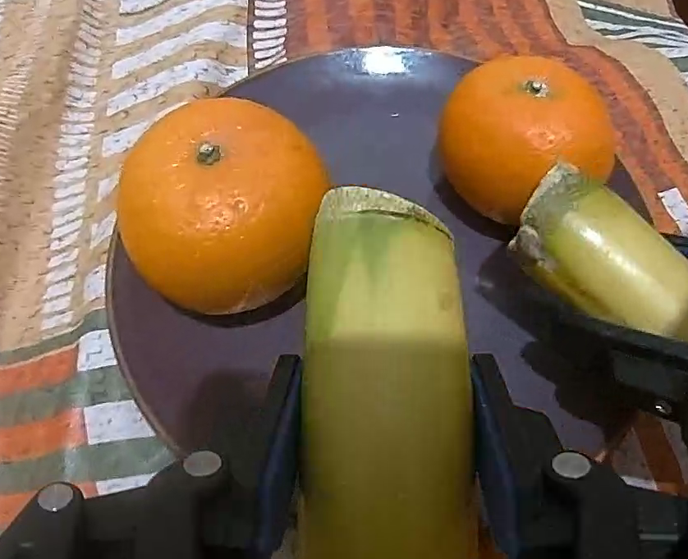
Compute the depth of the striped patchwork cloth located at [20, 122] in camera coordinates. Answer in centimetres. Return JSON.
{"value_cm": 18.0}
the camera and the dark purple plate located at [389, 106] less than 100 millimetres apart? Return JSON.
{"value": false}
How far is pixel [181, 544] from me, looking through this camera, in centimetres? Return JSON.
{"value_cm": 6.3}
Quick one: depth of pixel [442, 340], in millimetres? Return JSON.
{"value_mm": 101}
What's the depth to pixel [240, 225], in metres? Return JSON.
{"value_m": 0.130}
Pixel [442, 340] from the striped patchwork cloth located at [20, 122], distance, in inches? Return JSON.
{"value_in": 7.8}
